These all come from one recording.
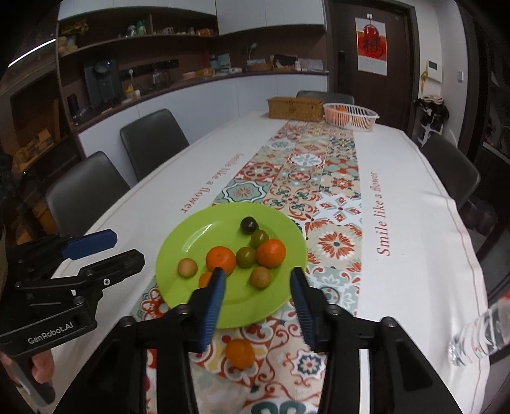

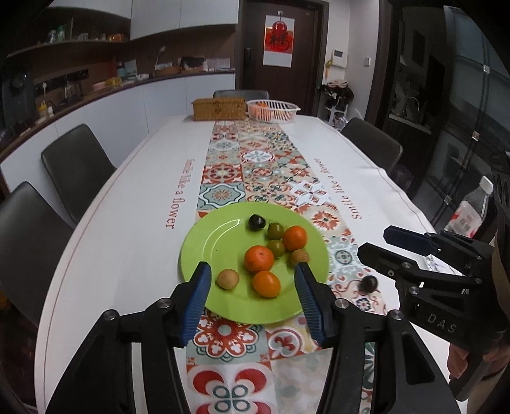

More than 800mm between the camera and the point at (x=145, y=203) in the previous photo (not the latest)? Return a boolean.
False
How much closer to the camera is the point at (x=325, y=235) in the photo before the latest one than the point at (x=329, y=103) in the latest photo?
1458mm
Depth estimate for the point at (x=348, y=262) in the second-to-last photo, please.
262mm
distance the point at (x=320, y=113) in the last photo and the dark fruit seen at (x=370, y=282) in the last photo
2272mm
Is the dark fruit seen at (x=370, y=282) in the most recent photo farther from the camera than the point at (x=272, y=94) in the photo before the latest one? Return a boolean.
False
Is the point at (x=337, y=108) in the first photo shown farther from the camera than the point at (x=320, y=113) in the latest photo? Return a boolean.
False
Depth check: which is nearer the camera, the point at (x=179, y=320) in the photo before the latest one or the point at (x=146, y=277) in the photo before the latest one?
The point at (x=179, y=320) in the photo before the latest one
